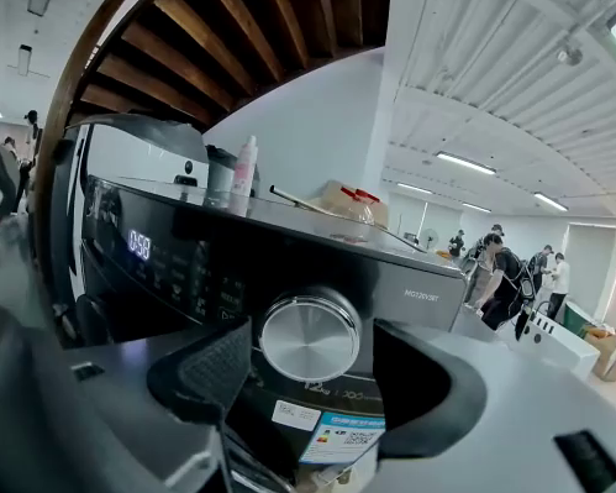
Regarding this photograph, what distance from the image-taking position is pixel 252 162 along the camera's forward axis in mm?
597

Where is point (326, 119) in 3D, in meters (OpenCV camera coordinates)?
(0.165, -1.107, 1.410)

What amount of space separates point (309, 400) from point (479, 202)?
6.332 meters

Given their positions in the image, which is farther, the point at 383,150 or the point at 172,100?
the point at 383,150

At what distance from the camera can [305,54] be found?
114.6 centimetres

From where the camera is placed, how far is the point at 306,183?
1572mm

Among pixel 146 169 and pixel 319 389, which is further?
pixel 146 169

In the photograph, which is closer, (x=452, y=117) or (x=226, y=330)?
(x=226, y=330)

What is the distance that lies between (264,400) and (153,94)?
1.878 metres

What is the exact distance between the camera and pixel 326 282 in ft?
0.404

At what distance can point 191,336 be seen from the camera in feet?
0.213

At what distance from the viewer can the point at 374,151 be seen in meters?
1.610

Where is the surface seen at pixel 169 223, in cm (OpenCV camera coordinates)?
(-11.9, -1.8, 13.8)

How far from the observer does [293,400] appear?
14.0cm

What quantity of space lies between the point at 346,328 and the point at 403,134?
3927 millimetres

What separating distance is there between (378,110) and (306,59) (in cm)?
80.1

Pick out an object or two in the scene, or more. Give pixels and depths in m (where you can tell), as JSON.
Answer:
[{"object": "dial", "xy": [308, 339], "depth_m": 0.112}, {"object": "display", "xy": [138, 241], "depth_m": 0.148}, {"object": "label", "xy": [341, 436]}]

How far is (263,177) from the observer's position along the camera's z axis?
160.9 cm
